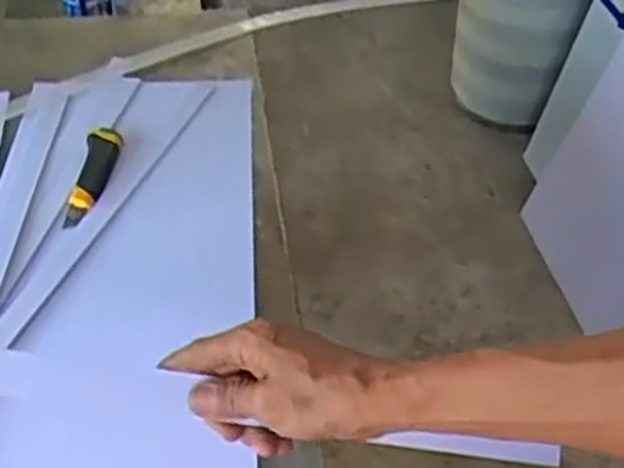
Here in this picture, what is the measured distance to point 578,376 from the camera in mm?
445

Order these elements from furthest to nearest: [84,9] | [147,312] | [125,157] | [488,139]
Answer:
1. [488,139]
2. [84,9]
3. [125,157]
4. [147,312]

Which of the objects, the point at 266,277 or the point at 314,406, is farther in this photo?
the point at 266,277

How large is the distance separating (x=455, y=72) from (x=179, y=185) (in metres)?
1.689

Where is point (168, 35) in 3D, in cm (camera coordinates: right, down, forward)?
(-20.7, -28.9, 126.0)

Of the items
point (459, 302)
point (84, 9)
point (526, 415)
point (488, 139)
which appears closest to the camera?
point (526, 415)

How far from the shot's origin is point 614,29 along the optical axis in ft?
6.617

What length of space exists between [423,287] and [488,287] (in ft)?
0.560

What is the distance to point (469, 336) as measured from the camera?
187.4cm

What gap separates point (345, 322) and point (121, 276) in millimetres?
1049

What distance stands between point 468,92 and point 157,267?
170.6 centimetres

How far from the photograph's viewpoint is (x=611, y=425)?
1.439 feet

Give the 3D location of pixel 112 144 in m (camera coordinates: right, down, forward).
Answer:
(-0.230, -0.104, 1.011)

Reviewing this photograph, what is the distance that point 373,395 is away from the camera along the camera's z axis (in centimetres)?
47.4

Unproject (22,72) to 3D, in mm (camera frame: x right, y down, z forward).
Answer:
(-372, -208, 1125)

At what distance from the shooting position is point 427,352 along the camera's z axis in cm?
180.5

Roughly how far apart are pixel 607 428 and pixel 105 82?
890 millimetres

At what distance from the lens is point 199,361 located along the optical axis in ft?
1.729

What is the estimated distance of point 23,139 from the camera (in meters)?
1.067

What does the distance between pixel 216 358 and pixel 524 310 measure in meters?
1.471

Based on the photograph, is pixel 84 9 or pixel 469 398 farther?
pixel 84 9

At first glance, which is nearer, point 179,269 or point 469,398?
point 469,398

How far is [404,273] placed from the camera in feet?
6.621
